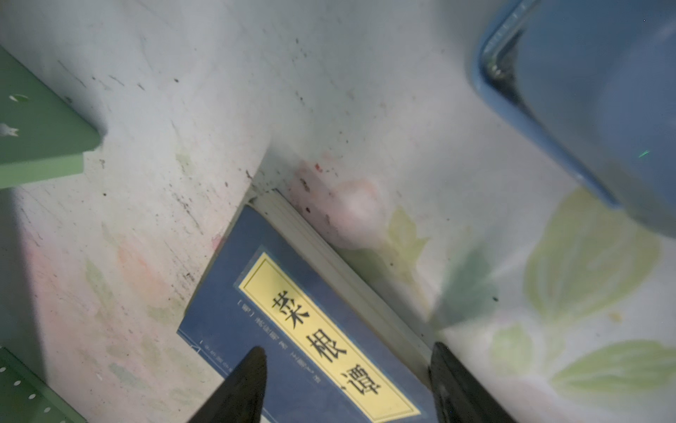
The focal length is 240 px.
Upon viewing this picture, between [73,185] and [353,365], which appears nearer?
[353,365]

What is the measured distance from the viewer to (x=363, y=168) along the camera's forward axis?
0.09 metres

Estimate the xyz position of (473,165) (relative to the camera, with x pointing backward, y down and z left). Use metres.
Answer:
(-0.076, -0.017, -0.041)

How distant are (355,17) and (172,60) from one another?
3.12 inches

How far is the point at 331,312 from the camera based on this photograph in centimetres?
9.0

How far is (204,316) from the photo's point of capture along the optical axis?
11.9 cm

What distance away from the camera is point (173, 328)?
0.587 feet

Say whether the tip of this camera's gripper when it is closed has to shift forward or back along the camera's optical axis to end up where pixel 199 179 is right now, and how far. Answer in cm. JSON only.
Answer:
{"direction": "forward", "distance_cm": 2.3}

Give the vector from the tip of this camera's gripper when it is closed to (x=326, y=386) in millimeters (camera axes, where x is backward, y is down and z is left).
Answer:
(-10, 17, 6)

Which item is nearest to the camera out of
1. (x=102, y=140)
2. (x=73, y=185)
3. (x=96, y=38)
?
(x=96, y=38)

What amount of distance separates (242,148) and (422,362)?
0.11 metres

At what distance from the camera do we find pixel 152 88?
0.350 feet

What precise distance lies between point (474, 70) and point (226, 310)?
126 millimetres

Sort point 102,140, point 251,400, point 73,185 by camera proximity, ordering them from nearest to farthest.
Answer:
point 251,400 < point 102,140 < point 73,185

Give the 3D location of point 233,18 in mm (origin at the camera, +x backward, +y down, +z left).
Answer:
(-85, -68, 39)

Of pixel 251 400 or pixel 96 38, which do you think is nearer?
pixel 251 400

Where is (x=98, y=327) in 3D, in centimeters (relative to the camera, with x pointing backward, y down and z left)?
(-22.5, 9.3, 23.1)

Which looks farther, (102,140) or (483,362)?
(102,140)

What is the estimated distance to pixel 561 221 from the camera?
73 millimetres

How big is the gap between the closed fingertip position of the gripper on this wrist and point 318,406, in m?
0.04

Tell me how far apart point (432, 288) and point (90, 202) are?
212 millimetres

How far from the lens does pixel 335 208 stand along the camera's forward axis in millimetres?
98

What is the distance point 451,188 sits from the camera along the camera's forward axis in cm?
8.0

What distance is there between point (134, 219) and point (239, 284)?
0.327ft

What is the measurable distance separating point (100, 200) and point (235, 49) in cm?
13.7

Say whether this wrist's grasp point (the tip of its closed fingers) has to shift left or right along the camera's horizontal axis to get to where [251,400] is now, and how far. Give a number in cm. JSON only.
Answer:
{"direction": "left", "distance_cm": 3.1}

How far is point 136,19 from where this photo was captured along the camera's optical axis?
9.7cm
